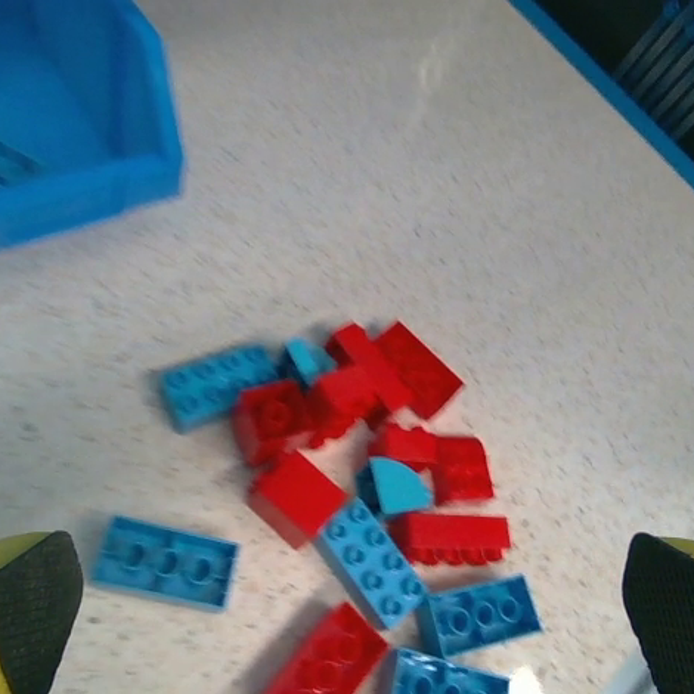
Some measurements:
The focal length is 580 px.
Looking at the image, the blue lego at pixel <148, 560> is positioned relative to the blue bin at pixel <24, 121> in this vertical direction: down.
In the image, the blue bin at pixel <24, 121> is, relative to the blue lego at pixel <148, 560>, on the left.
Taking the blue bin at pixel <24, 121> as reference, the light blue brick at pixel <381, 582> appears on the right side in the photo.
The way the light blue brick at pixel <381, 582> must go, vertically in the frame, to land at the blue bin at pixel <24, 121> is up.
